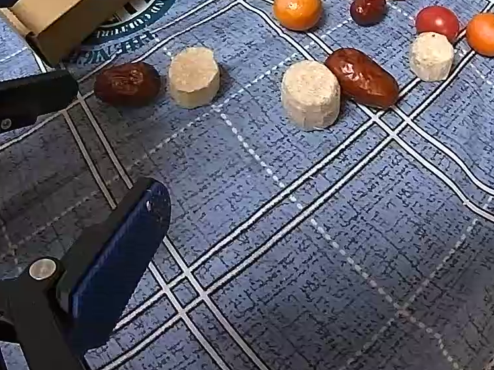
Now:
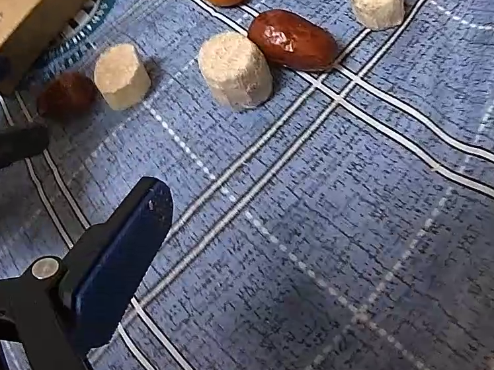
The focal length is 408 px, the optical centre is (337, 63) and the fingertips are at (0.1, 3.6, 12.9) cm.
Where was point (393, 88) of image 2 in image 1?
[437, 133]
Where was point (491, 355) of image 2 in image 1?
out of view
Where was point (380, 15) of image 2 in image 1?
[434, 71]
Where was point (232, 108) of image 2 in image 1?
[302, 127]
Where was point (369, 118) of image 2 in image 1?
[417, 155]
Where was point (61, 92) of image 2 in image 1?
[128, 82]
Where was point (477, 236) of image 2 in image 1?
out of view
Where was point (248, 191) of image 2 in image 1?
[314, 201]
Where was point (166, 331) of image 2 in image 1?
[230, 317]
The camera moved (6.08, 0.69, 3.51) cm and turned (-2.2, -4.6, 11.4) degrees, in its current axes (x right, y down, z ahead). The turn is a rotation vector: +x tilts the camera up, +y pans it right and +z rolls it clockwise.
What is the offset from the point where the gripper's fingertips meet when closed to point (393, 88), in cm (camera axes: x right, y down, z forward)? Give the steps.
Same point in image 1: (437, 133)
Lens distortion: small
Corrected for the turn = (437, 133) rotated by (2.2, 4.6, -11.4) degrees = (482, 94)
Parallax in x = 482 − 393 = 89 px
Pixels from centre = 482 − 337 = 145 px
Depth = (focal length × move right − pixels from centre × move ahead) ÷ parallax = (408 × 6.08 − 145 × 3.51) ÷ 89 = (2480.64 − 508.95) ÷ 89 = 1971.69 ÷ 89 = 22.2 cm
Right of the camera = (x − centre x) × depth ÷ focal length = (393 − 337) × 22.2 ÷ 408 = 3.0 cm
Down from the camera = (y − centre y) × depth ÷ focal length = (88 − 63) × 22.2 ÷ 408 = 1.4 cm
From the fingertips = (right, down, depth) − fingertips = (3.0, 1.4, 22.2) − (0.1, 3.6, 12.9) = (2.9, -2.2, 9.3) cm
Between the fingers? no
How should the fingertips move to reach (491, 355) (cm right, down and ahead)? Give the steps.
Same point in image 1: out of view, so can't triangulate
Estimated depth ≈ 12.2 cm
Right of the camera ≈ 6.1 cm
Down from the camera ≈ 11.5 cm
From the fingertips = (right, down, depth) − fingertips = (6.1, 11.5, 12.2) − (0.1, 3.6, 12.9) = (6.0, 7.9, -0.7) cm
Between the fingers? no
